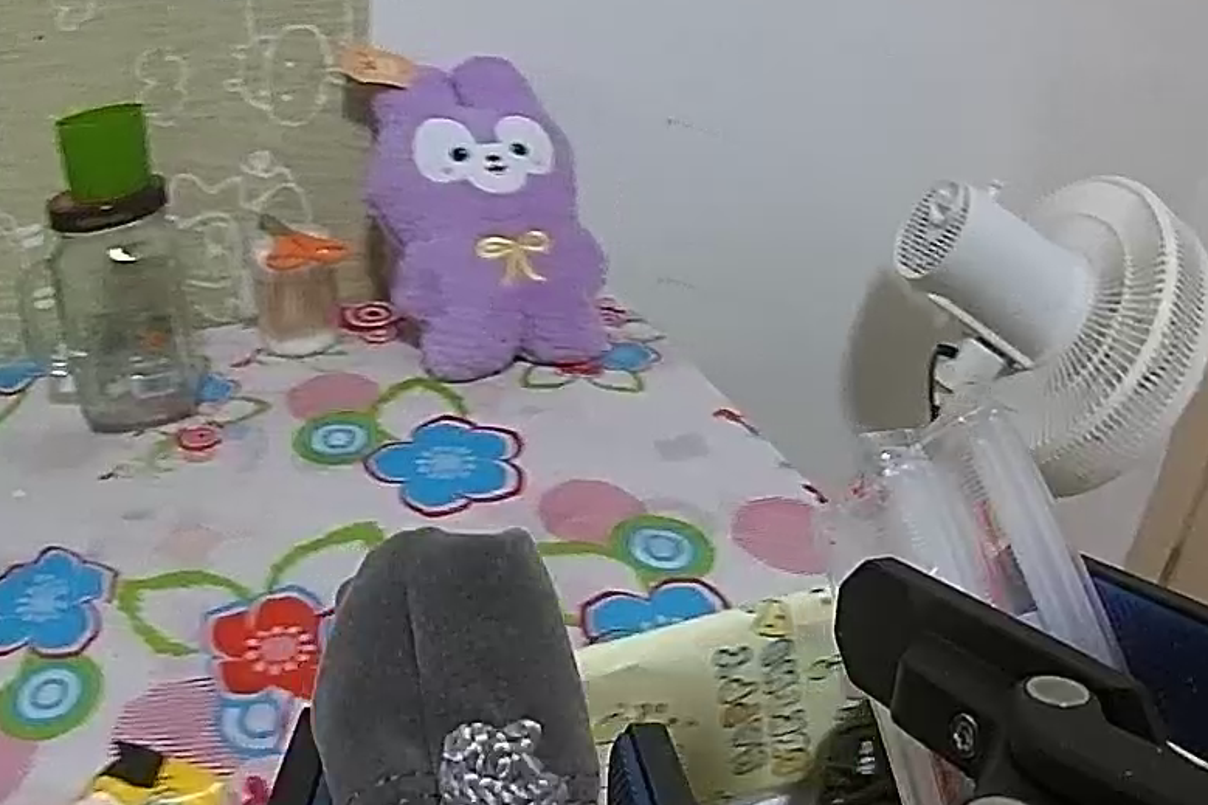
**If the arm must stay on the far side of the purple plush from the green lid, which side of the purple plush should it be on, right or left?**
right

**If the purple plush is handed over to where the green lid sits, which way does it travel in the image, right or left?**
left

